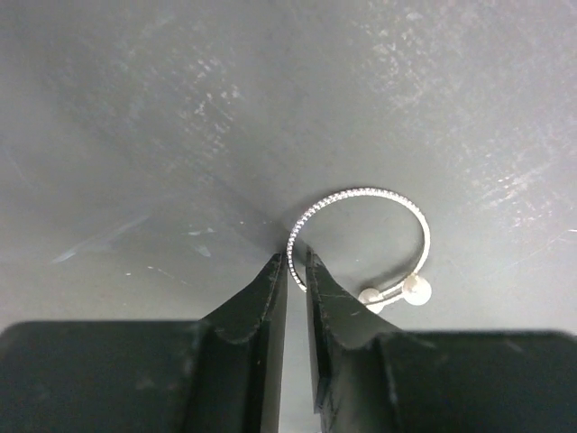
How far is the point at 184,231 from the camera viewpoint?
0.142 meters

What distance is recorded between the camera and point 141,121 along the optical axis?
11.2 cm

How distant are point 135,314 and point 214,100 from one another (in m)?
0.125

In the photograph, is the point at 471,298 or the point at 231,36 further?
the point at 471,298

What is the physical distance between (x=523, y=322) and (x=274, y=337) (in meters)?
0.162

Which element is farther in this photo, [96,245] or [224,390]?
[96,245]

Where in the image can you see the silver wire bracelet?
(361, 190)

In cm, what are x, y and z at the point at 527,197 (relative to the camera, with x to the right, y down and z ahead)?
(8.6, -0.7, 12.8)

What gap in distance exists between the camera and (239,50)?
9.8 centimetres

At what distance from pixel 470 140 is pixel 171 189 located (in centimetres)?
10.5

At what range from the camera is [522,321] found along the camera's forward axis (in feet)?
0.581

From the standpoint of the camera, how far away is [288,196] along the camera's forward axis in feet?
0.427

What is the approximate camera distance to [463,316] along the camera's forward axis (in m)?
0.175

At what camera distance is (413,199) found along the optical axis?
130 millimetres

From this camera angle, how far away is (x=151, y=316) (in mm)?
180

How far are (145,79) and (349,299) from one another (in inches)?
3.41

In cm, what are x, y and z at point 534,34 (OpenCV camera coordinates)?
(6.5, -4.9, 9.4)

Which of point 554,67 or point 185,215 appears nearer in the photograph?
point 554,67
